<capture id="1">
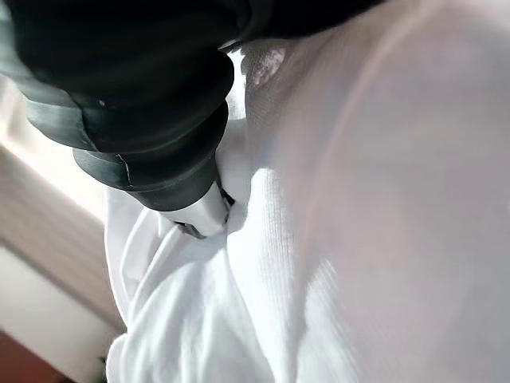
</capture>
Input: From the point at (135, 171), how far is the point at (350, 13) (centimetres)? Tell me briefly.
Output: Best guess: 6.7 cm.
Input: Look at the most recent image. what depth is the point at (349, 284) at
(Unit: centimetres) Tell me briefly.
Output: Somewhere near 7.4 cm.
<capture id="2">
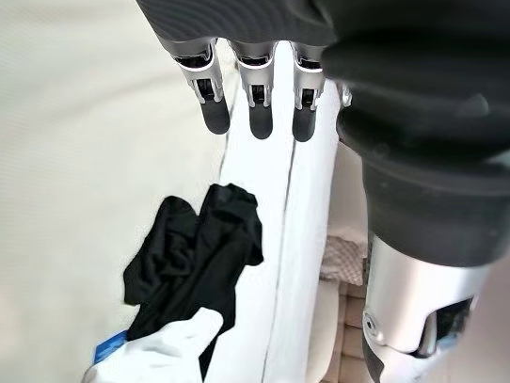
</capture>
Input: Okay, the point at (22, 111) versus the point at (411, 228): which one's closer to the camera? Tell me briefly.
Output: Going with the point at (411, 228).
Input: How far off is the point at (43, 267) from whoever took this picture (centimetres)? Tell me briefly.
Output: It's about 30.9 cm away.
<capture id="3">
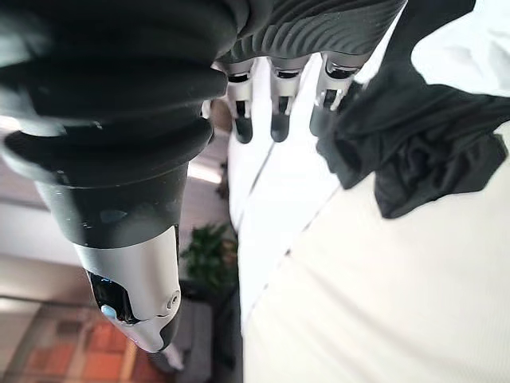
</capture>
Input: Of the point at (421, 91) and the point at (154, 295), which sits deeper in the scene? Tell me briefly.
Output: I'd go with the point at (421, 91).
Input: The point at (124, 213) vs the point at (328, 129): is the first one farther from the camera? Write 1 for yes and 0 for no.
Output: 0
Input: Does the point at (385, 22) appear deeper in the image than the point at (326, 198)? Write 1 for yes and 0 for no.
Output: 0
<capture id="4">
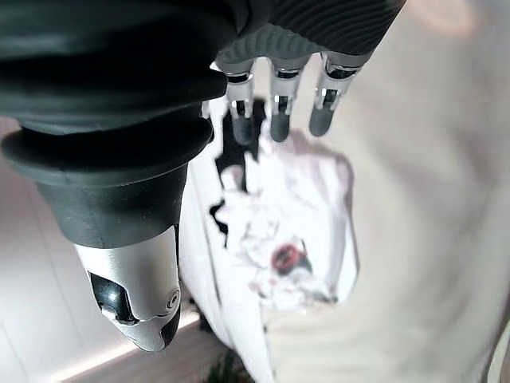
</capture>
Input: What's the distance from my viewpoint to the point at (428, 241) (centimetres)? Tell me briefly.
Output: Close to 34.4 cm.
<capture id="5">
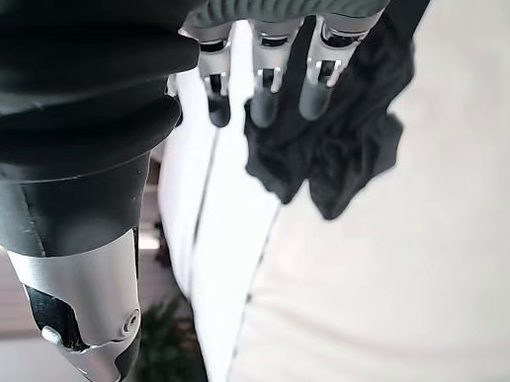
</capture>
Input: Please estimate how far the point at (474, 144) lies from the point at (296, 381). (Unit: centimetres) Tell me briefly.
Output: approx 37.8 cm
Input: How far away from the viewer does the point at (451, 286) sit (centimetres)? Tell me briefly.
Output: I'd estimate 31.7 cm.
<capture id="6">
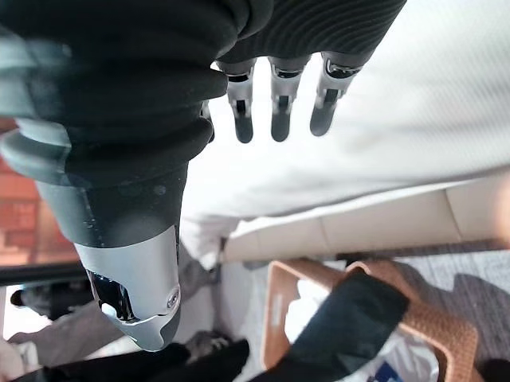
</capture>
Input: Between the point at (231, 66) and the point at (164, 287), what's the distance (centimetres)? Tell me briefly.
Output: roughly 9.2 cm
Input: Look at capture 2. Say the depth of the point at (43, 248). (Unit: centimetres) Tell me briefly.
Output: Around 30.7 cm.
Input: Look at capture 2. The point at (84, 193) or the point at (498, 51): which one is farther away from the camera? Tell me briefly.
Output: The point at (84, 193), by depth.
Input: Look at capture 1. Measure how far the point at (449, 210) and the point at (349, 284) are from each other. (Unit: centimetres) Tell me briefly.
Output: 4.0 cm
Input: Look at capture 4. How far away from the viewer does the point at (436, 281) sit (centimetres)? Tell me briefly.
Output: I'd say 36.2 cm.
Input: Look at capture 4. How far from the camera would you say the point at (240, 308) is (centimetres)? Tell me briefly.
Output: The point at (240, 308) sits about 76.1 cm away.
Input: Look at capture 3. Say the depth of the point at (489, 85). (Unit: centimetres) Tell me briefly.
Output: Approximately 26.9 cm.
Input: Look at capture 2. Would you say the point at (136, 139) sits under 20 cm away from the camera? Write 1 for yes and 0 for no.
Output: 0
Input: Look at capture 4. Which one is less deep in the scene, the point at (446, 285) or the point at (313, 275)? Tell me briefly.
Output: Looks like the point at (446, 285).
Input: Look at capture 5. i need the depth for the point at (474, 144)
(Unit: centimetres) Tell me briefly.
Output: Estimated at 31.3 cm.
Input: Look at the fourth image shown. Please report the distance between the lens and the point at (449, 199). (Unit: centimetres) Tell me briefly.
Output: That's 32.4 cm.
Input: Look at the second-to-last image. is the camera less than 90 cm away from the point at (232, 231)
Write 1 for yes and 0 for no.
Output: 1
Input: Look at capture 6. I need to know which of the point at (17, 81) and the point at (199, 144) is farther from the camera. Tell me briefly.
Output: The point at (199, 144) is farther.
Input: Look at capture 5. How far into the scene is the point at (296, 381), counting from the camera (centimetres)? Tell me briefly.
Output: Somewhere near 46.2 cm.
